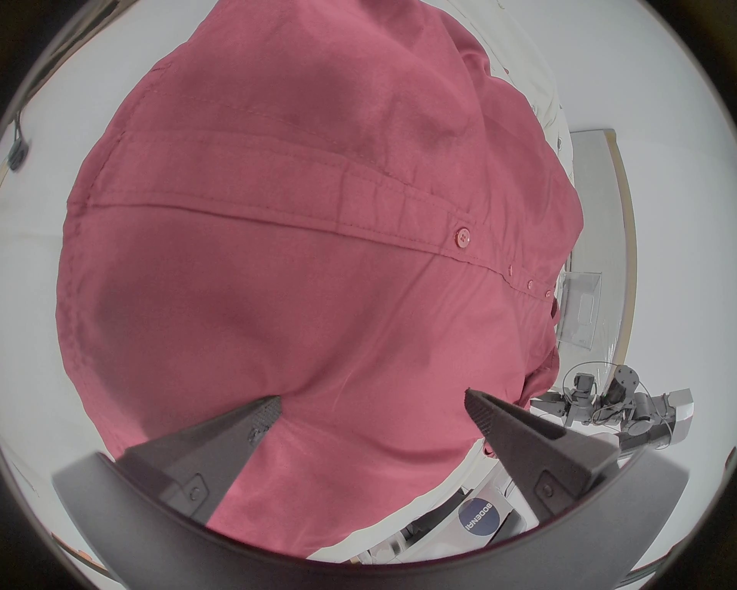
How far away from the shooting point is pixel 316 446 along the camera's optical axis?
0.097 m

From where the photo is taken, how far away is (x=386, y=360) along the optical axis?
103mm

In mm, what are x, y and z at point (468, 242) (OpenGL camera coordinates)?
(62, 32, -113)

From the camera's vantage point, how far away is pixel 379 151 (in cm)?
7.2

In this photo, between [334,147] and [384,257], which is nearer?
[334,147]

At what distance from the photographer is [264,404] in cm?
7.1

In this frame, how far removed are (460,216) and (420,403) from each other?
0.409 ft

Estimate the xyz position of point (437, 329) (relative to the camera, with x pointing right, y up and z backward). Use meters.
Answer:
(0.042, -0.021, -0.116)

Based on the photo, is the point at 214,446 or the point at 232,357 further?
the point at 232,357

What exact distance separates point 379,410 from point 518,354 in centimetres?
21.6

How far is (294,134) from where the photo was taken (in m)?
0.054

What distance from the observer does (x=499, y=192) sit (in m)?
0.137

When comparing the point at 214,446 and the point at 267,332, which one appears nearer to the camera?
the point at 214,446

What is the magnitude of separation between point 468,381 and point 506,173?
191mm

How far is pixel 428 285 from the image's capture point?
0.103m

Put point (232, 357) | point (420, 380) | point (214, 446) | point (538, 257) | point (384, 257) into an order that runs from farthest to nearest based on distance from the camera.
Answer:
point (538, 257) → point (420, 380) → point (384, 257) → point (232, 357) → point (214, 446)

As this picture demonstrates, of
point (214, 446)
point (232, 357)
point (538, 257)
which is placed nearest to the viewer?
point (214, 446)

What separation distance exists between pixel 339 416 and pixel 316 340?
0.051 m

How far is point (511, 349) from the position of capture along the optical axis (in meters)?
0.195

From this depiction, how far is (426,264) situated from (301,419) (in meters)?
0.104

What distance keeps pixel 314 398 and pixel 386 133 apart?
12.7cm

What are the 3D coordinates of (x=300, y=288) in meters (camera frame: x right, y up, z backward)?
(-0.026, 0.003, -0.073)

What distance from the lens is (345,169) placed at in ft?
0.218
